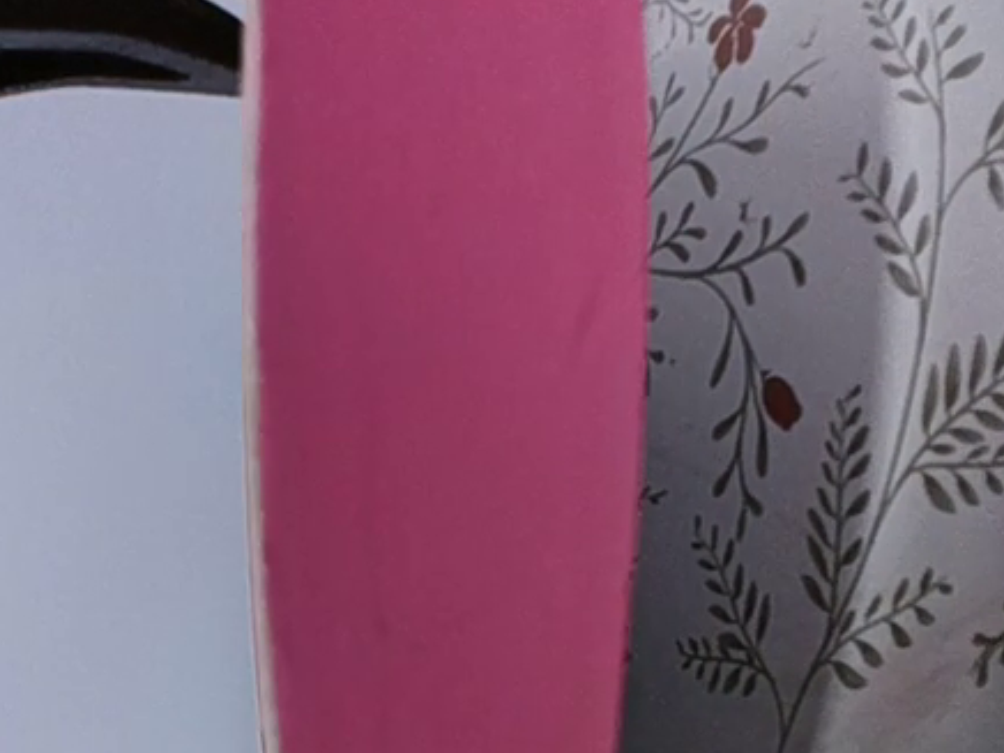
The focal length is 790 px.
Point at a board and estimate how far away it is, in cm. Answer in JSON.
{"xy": [443, 95], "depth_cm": 3.8}
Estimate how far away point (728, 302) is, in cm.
13.9
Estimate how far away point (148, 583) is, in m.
0.582
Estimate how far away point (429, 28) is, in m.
0.037
